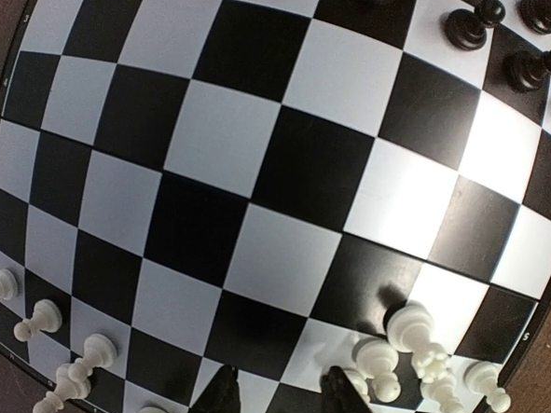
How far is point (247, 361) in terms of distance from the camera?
109mm

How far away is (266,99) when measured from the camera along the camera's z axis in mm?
95

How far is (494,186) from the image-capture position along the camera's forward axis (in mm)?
93

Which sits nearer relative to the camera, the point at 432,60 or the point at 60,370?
the point at 432,60

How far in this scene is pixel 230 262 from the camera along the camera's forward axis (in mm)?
104

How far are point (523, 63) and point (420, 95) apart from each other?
0.044m

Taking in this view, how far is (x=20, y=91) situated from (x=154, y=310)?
114mm

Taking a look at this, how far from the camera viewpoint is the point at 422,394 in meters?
0.102

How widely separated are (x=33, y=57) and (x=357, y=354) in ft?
0.598

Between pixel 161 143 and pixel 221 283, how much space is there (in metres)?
0.052

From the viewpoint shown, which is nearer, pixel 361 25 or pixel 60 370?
pixel 361 25

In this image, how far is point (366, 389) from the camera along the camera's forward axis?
10.6 centimetres

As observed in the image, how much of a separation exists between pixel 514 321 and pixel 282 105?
12.5 cm

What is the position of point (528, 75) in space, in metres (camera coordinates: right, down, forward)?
(0.088, -0.047, 0.079)

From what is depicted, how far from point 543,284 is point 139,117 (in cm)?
17.1

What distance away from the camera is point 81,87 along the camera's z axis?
0.100 meters

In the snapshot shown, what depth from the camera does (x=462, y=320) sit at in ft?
0.329

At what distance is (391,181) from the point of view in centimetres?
9.6

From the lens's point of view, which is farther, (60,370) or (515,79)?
(60,370)

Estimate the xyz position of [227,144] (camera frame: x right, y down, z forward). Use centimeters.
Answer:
(-1.5, -2.0, 9.8)

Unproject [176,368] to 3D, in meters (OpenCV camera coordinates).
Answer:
(-0.040, 0.066, 0.112)
